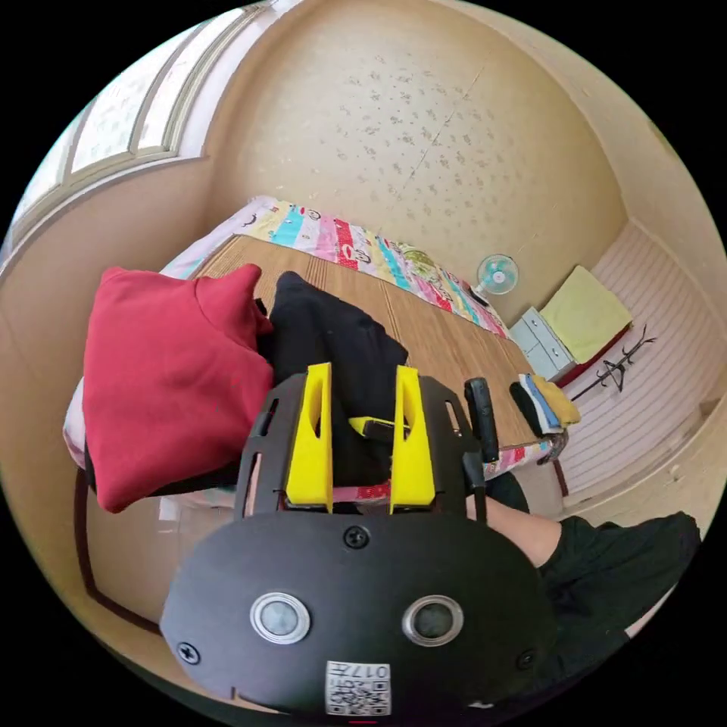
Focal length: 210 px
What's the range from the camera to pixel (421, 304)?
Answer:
1051 mm
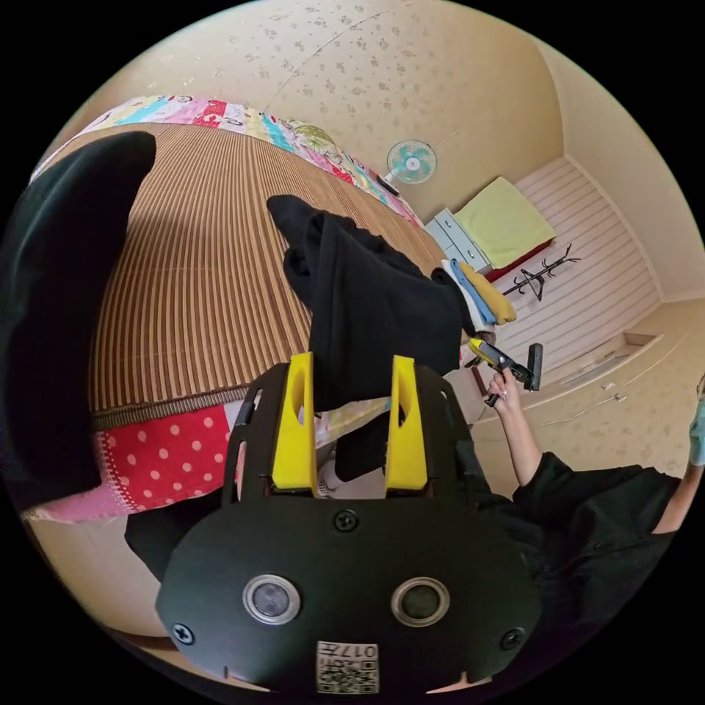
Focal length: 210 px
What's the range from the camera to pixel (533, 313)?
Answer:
1813 mm
